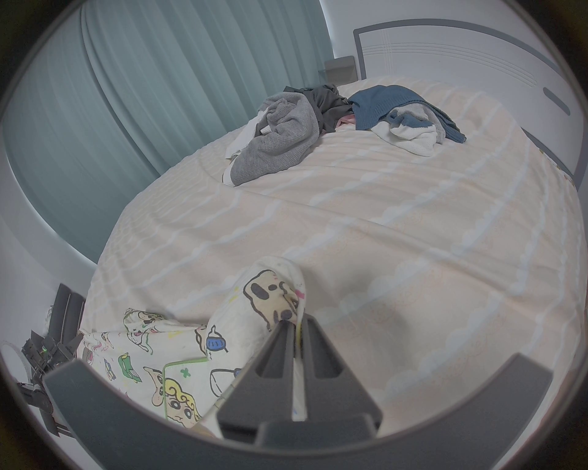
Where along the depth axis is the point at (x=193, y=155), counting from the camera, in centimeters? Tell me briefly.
The point at (x=193, y=155) appears at a camera distance of 76.3 centimeters.

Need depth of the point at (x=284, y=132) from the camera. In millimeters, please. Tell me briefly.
Seen from the camera, the point at (x=284, y=132) lies at a depth of 286 millimeters.

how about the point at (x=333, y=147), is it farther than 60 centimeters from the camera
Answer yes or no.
No.

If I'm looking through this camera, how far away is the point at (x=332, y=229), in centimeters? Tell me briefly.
The estimated depth of the point at (x=332, y=229) from the camera is 17.4 centimeters.

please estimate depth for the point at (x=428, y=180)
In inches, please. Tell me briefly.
Looking through the camera, the point at (x=428, y=180) is about 7.0 inches away.

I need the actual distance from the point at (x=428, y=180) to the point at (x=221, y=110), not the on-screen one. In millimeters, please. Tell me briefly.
Measured in 3D, the distance from the point at (x=428, y=180) to the point at (x=221, y=110) is 1317 millimeters.

